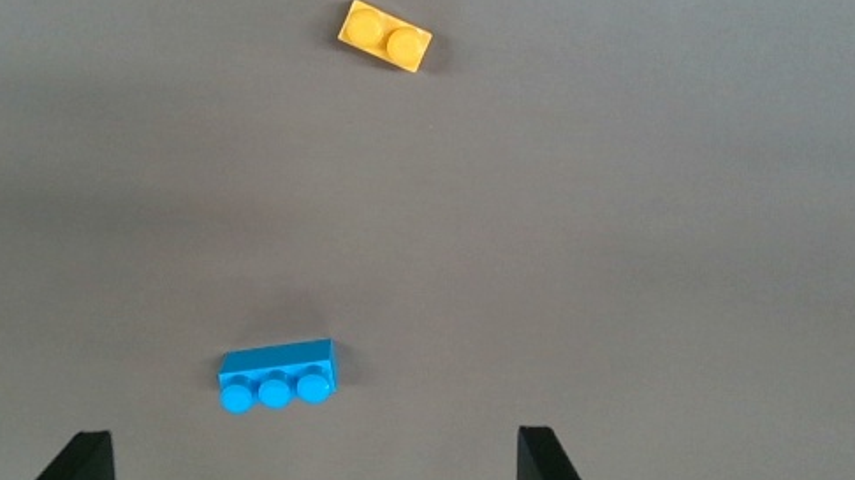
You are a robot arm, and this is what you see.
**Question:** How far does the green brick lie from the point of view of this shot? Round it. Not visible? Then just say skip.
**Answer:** skip

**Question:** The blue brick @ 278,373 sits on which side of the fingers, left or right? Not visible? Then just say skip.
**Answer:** Left

